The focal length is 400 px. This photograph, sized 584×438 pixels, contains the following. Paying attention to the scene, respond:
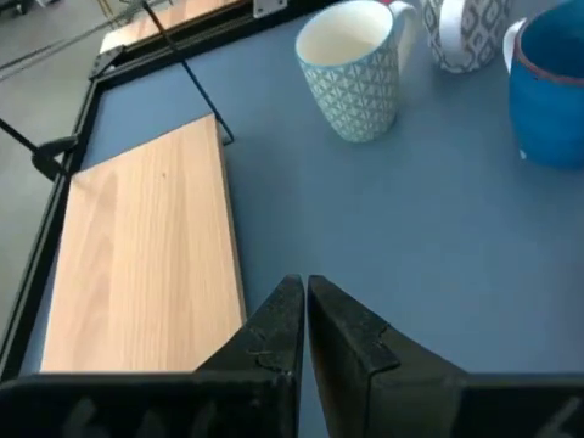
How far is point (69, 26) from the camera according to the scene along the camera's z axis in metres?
2.965

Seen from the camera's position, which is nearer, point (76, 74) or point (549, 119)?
point (549, 119)

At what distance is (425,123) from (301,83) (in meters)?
0.161

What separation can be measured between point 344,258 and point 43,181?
2.169 metres

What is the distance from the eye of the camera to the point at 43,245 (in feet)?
1.496

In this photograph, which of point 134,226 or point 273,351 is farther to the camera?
point 134,226

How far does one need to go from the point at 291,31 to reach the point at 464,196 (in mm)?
337

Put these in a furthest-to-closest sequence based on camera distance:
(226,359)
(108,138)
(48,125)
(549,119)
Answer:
(48,125) > (108,138) > (549,119) > (226,359)

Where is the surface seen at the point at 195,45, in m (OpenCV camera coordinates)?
(-0.143, -0.254, 0.570)

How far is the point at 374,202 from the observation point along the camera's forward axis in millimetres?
361

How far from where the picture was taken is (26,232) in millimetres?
1833

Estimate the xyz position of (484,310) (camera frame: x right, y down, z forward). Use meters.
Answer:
(0.137, 0.066, 0.288)

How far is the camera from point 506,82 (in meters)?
0.379

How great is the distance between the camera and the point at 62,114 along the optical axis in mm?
2301

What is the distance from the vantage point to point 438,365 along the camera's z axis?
6.2cm

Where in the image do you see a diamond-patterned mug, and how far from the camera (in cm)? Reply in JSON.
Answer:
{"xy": [353, 66], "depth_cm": 31.1}

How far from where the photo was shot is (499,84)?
38.1 cm

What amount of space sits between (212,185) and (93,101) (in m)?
0.356
